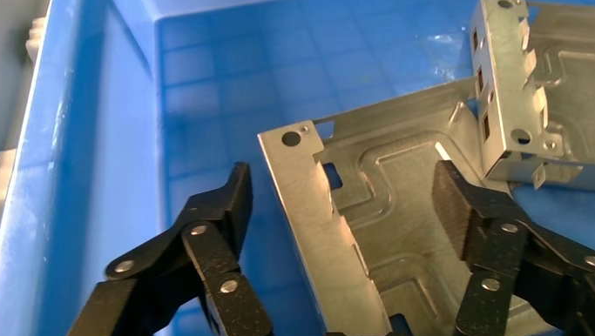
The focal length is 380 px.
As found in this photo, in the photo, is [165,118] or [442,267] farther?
[165,118]

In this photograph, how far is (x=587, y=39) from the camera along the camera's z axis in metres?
0.216

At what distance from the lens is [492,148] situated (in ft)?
0.586

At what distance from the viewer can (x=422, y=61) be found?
0.240 m

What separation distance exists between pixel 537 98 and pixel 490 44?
39mm

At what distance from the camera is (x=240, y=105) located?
0.232 m

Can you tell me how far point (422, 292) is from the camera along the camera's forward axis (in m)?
0.163

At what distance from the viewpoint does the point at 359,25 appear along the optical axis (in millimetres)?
261

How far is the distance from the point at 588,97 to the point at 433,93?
94 millimetres

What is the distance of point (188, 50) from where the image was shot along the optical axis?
0.853ft

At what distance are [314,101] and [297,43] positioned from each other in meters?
0.053

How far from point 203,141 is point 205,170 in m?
0.019

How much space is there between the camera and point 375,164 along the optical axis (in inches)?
7.64

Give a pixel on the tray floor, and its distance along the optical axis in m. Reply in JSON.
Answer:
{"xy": [207, 74], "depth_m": 0.248}

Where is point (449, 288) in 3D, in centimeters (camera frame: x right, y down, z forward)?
(6.6, 5.3, 16.3)

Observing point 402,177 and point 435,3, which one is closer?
point 402,177

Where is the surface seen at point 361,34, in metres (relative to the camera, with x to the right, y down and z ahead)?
(0.045, -0.092, 0.257)
